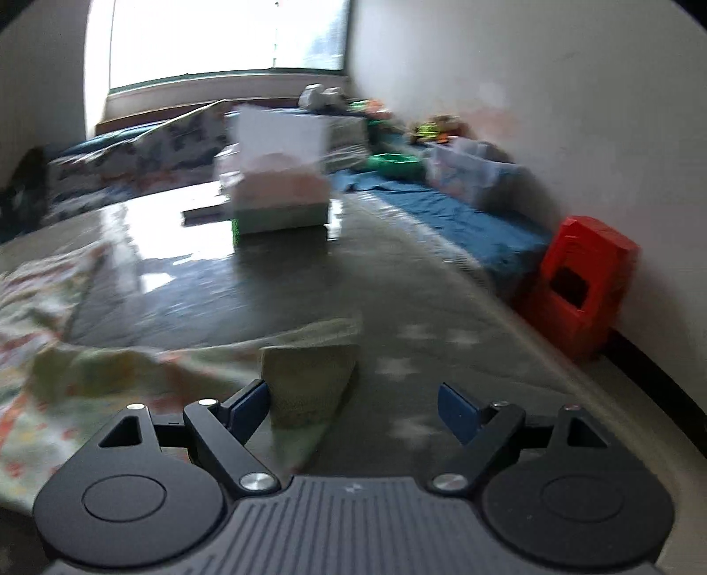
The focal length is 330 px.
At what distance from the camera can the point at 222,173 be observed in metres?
0.465

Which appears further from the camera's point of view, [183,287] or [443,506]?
[183,287]

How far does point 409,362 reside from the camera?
210mm

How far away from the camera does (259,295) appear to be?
25.6 centimetres

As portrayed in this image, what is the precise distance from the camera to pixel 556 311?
1.085 metres

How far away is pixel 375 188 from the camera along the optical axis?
1527mm

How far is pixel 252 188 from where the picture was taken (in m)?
0.318

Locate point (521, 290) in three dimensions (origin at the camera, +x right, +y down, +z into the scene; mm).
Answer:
(654, -65, 1156)

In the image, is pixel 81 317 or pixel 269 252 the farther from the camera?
pixel 269 252

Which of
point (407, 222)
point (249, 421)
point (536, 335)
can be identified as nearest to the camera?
point (249, 421)

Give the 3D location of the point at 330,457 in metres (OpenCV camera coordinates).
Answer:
(-0.011, 0.074, 0.151)

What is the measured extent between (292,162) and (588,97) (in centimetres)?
144.4

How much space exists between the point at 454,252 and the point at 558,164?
0.798 meters

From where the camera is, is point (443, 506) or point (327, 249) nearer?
point (443, 506)

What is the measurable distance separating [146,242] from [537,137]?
5.381 ft

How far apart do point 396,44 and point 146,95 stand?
6.219ft

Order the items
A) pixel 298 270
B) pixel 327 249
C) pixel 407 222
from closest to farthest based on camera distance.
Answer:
1. pixel 298 270
2. pixel 327 249
3. pixel 407 222

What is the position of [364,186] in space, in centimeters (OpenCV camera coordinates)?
(5.7, -58.8, 152.9)

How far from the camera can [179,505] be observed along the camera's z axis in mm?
45

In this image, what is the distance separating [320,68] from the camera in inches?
93.20

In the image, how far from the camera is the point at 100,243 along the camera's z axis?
320mm

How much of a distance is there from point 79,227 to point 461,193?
1521 millimetres

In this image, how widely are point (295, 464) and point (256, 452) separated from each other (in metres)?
0.021
